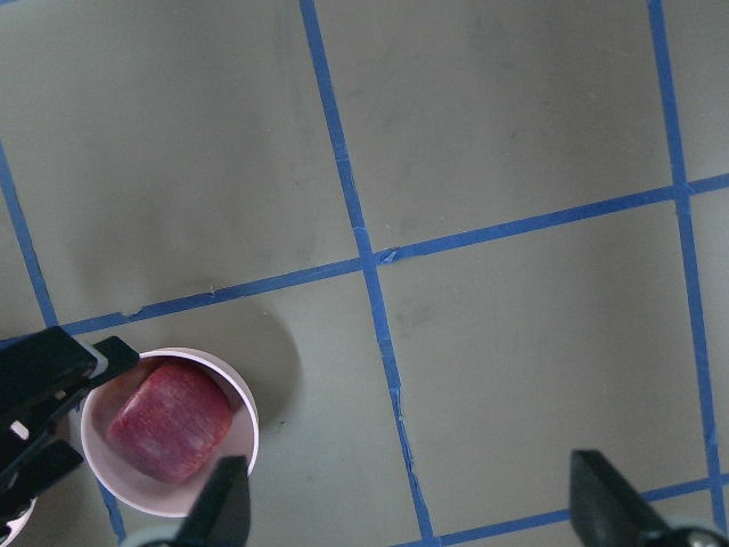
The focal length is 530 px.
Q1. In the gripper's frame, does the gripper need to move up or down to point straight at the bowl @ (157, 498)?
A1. down

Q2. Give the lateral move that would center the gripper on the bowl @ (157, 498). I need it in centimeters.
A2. 16 cm left

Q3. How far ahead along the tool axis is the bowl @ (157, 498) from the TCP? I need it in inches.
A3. ~8 in

